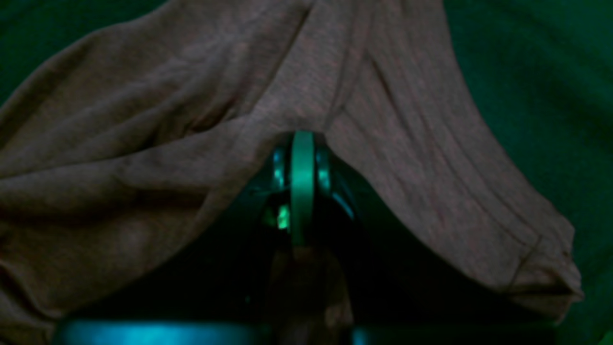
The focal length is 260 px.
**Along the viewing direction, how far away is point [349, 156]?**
About 11.8 centimeters from the camera.

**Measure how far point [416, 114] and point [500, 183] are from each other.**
About 5.1 centimeters.

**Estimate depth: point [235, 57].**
The camera is 11.2 centimeters from point [235, 57].

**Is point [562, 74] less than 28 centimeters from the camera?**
yep

